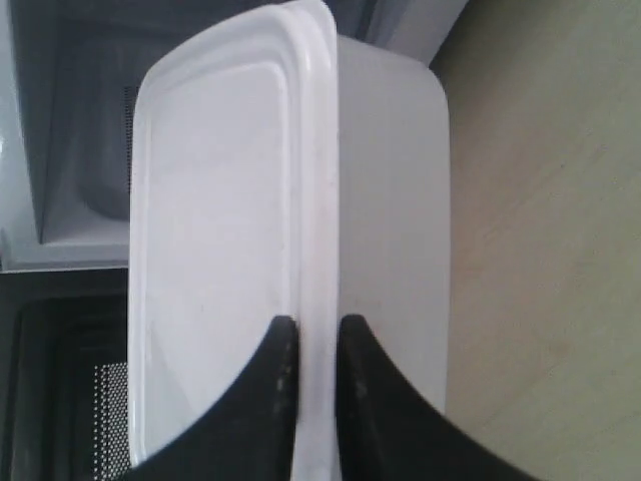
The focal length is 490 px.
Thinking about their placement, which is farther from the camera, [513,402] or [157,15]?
[157,15]

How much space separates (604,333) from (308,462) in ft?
0.513

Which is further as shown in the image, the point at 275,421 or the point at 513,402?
the point at 513,402

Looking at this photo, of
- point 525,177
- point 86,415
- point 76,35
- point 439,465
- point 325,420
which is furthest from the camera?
point 76,35

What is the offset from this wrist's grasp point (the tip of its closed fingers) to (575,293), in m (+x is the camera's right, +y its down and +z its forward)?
(0.115, 0.001, 0.102)

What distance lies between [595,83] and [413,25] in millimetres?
97

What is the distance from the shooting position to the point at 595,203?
0.214 metres

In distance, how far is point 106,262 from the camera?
0.353 m

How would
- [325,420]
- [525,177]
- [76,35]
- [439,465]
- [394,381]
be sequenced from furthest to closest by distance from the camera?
[76,35]
[525,177]
[325,420]
[394,381]
[439,465]

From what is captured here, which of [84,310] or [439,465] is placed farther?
[84,310]

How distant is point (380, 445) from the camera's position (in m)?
0.067

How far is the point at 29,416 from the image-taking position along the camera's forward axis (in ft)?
0.952

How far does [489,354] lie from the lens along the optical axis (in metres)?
0.272

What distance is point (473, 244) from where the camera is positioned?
28.5cm

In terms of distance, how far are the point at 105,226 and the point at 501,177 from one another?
264 millimetres

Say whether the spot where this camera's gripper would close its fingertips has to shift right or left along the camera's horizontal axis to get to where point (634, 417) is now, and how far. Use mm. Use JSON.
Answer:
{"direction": "right", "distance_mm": 125}

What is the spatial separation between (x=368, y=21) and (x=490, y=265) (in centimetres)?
15.4

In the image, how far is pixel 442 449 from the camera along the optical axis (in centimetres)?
6.6

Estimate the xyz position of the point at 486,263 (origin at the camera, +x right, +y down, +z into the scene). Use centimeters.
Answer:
(9.3, 2.4, 27.5)

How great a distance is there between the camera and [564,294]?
22.8 centimetres

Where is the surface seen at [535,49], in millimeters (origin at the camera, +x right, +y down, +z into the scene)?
(106, -84, 245)

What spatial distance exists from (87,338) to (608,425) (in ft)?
0.971

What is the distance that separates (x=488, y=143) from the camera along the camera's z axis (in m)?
0.274

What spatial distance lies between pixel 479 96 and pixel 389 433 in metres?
0.247

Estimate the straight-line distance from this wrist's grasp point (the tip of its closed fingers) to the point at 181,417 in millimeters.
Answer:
89

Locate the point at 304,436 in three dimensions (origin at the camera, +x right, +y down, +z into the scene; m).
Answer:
(-0.003, 0.049, 0.113)

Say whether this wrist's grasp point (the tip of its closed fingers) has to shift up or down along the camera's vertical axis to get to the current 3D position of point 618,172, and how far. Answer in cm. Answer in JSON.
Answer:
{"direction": "up", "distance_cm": 5.1}
